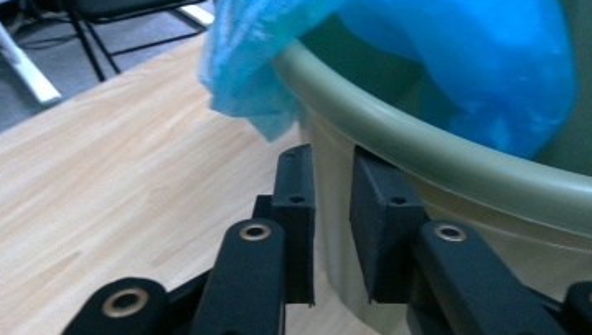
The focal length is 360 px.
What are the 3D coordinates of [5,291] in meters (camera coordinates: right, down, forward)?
(-0.216, 0.092, 0.267)

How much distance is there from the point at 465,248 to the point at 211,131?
1.081 feet

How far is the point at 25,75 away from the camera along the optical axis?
1440mm

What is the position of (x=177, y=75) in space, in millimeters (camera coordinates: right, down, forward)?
(-144, -112, 434)

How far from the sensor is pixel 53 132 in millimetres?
375

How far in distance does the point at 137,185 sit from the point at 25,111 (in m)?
1.374

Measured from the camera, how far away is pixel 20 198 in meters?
0.321

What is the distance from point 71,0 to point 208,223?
3.194 ft

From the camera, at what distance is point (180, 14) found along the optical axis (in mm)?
1744

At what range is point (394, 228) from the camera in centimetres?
7.4

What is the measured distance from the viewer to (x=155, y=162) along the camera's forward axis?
34.3 centimetres

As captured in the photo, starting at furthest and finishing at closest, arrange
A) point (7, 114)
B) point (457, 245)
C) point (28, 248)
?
point (7, 114), point (28, 248), point (457, 245)

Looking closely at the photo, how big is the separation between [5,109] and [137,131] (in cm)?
138.1

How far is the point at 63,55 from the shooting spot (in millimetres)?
1598

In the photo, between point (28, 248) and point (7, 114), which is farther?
point (7, 114)

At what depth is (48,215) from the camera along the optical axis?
309 mm

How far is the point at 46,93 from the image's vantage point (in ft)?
4.482

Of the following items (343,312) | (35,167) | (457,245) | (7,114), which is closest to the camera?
(457,245)

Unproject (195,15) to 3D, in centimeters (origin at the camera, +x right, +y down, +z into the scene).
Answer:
(-47.2, -71.2, 167.5)

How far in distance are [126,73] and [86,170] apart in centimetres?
15.6

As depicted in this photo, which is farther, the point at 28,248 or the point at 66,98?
the point at 66,98

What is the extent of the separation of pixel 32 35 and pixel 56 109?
173.7cm
